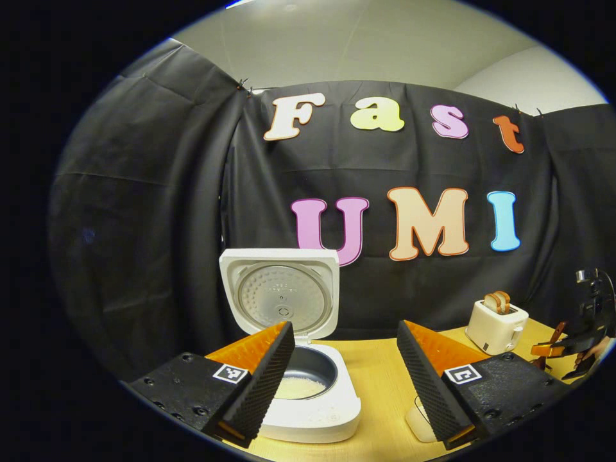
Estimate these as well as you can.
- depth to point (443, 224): 70.3 centimeters
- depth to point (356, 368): 48.5 centimeters
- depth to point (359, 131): 79.7 centimeters
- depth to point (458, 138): 68.1 centimeters
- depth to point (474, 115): 64.5 centimeters
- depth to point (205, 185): 75.0 centimeters
